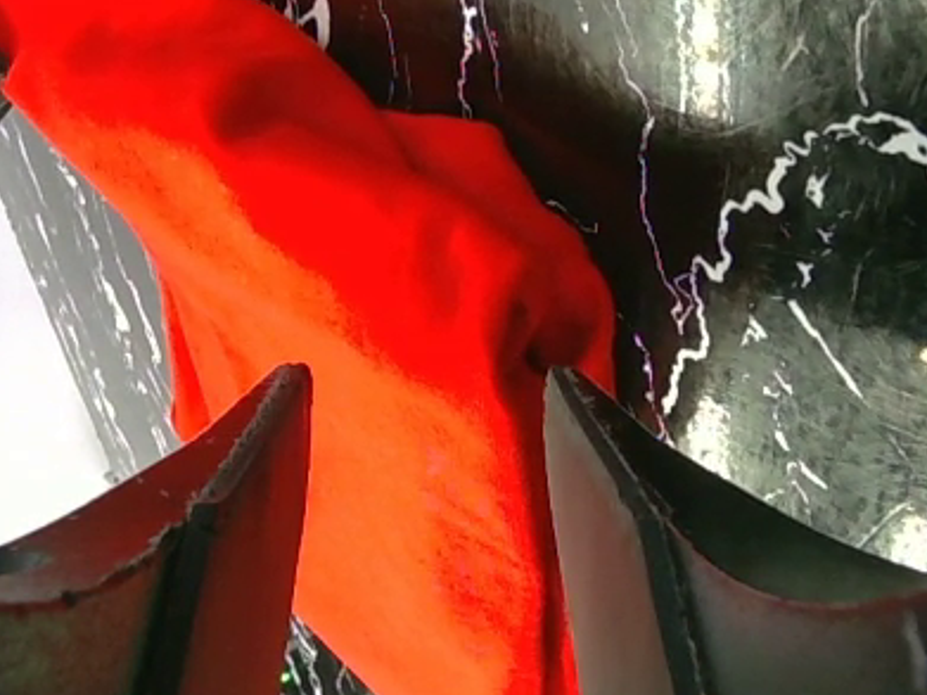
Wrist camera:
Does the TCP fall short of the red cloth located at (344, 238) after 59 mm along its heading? No.
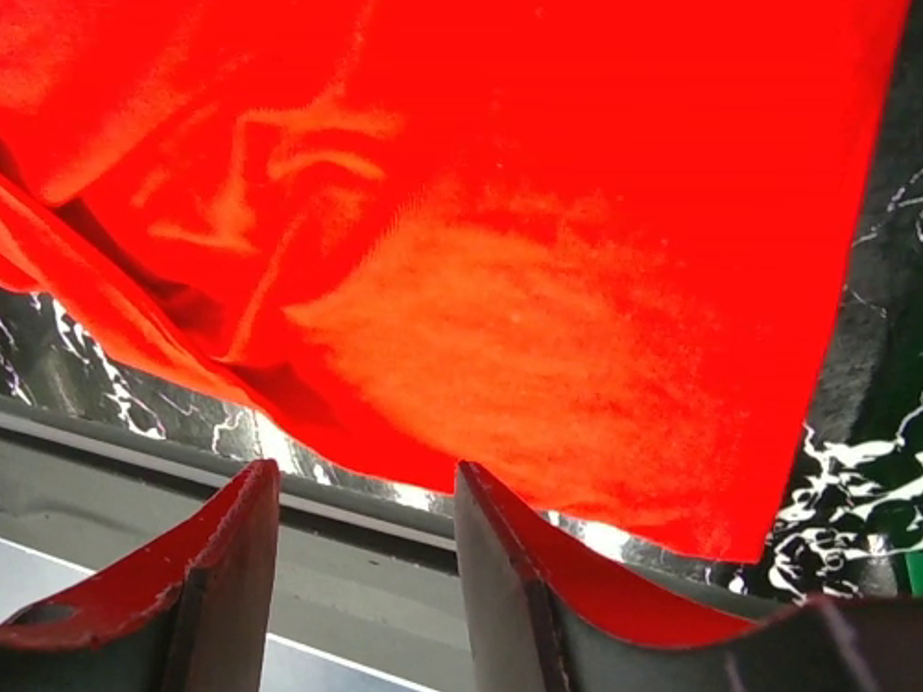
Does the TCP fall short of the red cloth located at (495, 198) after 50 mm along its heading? Yes.
